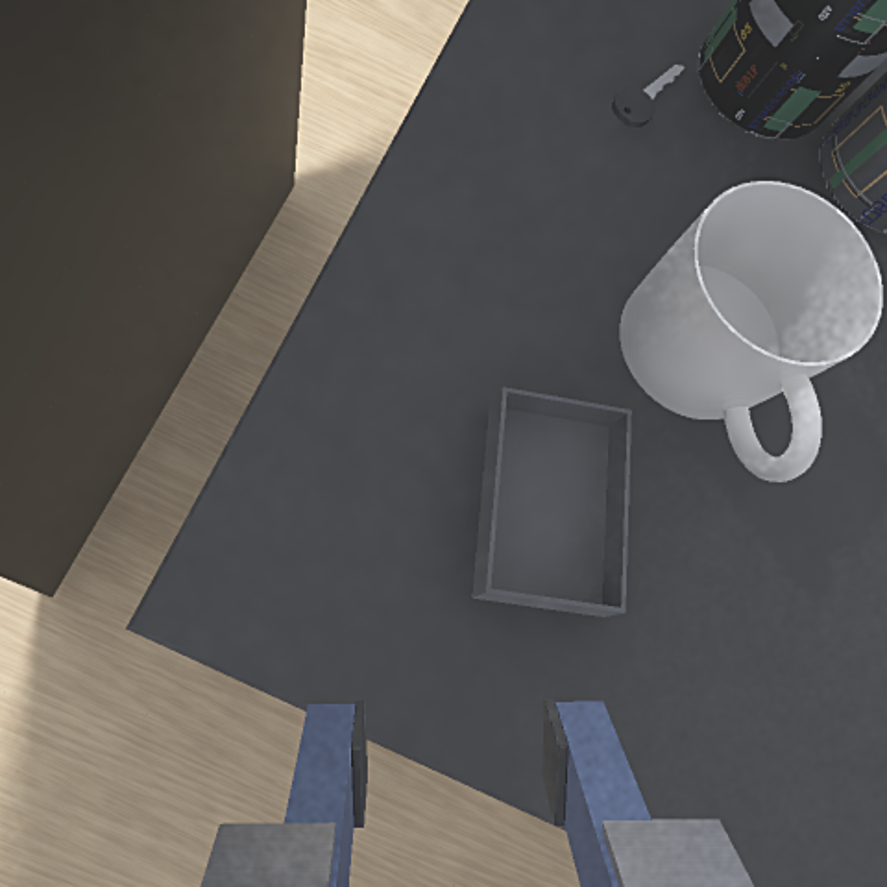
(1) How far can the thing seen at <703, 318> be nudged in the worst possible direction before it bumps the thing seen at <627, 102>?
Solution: ~80 millimetres
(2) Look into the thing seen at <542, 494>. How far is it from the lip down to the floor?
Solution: ~18 millimetres
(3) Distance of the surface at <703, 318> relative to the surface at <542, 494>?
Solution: ~92 millimetres
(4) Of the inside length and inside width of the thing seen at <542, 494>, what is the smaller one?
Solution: ~51 millimetres
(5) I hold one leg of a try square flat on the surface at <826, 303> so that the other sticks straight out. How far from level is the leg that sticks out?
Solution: ~1 deg
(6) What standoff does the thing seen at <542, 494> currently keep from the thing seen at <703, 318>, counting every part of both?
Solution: ~23 millimetres
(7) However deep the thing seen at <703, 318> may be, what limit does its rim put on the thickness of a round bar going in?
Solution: ~75 millimetres
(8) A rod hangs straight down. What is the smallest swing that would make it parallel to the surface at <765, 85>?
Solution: ~0 deg
